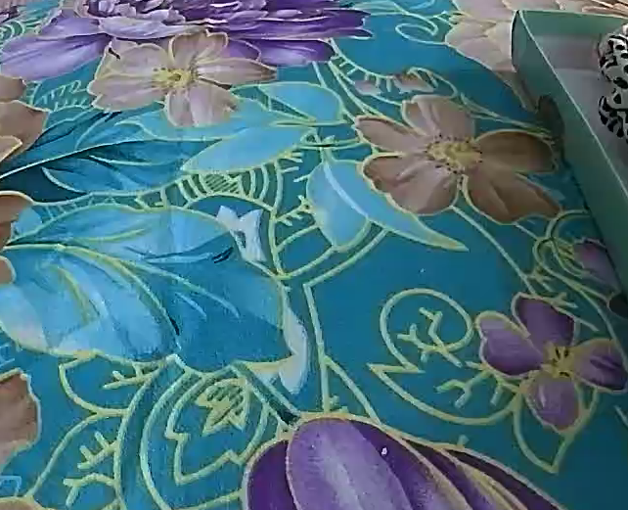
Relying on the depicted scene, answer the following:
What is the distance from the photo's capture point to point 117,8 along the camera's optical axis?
33.3cm

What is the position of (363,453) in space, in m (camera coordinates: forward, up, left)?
(0.144, -0.049, -0.013)

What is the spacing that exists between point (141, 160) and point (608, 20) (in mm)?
217

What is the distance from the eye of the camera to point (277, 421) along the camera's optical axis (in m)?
0.15

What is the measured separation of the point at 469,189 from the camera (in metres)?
0.21

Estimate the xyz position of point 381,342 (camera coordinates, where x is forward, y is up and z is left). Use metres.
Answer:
(0.165, -0.024, -0.019)

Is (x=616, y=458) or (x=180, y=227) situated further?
(x=180, y=227)

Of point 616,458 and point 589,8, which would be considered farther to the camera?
point 589,8

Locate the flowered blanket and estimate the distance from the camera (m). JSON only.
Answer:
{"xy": [133, 328], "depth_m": 0.170}

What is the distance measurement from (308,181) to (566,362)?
105 millimetres

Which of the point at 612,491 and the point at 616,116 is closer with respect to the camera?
the point at 612,491

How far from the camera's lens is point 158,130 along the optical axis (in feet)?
0.78

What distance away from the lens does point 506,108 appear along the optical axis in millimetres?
243

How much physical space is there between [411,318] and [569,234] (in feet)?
0.22

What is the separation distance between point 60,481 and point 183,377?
4.4 cm

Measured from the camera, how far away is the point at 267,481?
0.14m

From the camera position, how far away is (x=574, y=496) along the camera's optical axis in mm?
132

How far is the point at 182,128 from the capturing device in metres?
0.24
